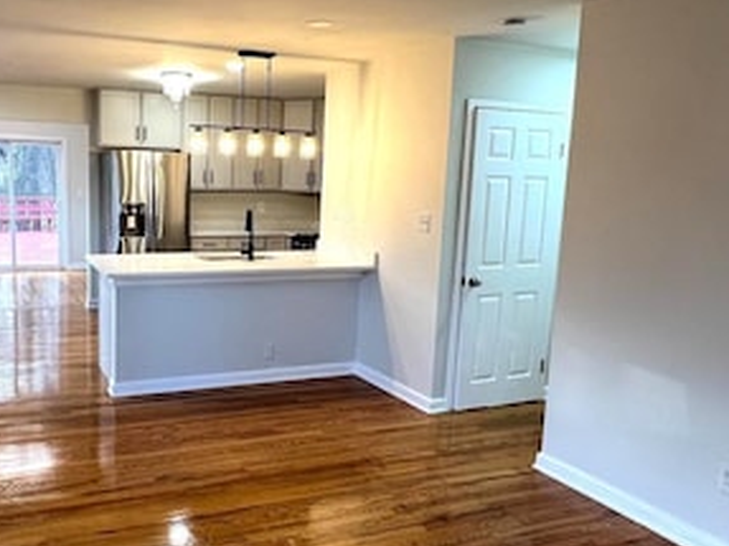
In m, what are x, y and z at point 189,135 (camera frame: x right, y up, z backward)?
(-1.97, 1.52, -7.54)

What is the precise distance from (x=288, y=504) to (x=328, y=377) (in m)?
2.11

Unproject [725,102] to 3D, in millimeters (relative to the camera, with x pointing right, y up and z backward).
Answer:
(1373, 667, -3033)

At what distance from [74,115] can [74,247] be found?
1.87 meters

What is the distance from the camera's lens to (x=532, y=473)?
390 cm

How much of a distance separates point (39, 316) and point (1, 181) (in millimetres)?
3009

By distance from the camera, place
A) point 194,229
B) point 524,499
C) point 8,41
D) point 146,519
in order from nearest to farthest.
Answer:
point 146,519
point 524,499
point 8,41
point 194,229

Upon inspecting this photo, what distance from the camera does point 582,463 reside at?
375 centimetres

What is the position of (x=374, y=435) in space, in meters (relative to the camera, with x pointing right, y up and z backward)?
(0.03, -0.97, -4.24)

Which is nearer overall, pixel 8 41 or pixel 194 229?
pixel 8 41

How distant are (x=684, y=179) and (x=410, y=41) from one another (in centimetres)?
198

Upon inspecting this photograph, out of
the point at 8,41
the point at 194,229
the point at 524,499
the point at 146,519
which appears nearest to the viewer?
the point at 146,519

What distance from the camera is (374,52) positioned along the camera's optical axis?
16.0 ft

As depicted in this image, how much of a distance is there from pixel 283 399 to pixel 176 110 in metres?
4.12

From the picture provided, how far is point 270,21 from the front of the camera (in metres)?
3.81

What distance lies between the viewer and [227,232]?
27.4 ft

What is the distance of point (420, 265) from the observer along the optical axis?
15.7ft

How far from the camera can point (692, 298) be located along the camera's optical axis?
3211 millimetres

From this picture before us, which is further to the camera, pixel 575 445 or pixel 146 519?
pixel 575 445

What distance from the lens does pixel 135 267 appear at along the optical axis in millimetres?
4625

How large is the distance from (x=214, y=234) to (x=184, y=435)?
4.56 meters

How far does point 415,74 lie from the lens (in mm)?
4694

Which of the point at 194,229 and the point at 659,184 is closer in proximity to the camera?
the point at 659,184
